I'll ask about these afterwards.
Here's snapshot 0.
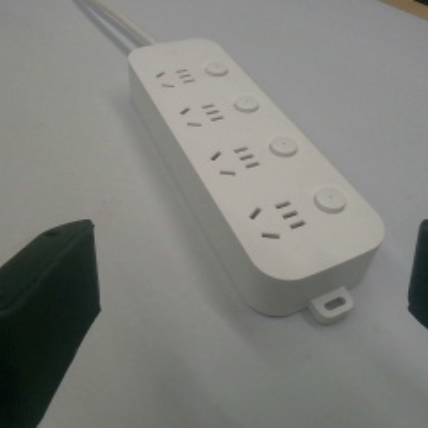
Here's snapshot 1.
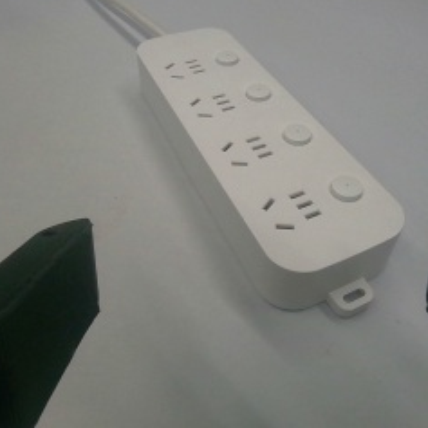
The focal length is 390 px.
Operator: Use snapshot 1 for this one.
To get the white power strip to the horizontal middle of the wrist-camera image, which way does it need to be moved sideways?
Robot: left
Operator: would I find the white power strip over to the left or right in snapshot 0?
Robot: right
